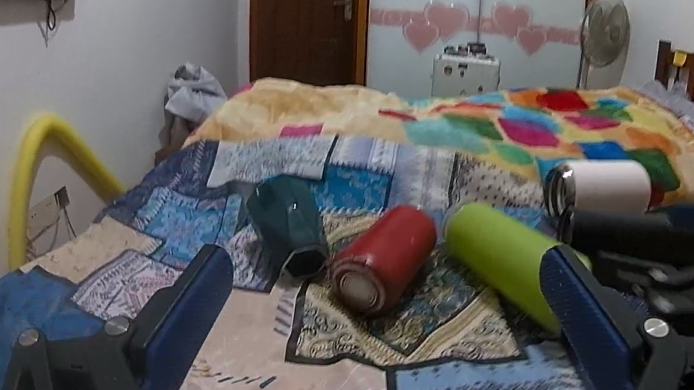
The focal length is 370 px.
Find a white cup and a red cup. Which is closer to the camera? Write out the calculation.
White cup: pixel (603, 187), depth ≈ 38.6 cm
Red cup: pixel (383, 260), depth ≈ 27.3 cm
Compare the depths: 27.3 < 38.6
Answer: red cup
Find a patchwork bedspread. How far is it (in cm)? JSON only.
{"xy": [278, 386], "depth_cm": 19.7}
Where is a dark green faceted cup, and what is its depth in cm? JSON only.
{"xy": [290, 230], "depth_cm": 31.6}
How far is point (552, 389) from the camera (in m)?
0.19
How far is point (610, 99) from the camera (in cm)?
116.2
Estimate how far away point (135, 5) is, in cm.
127.8
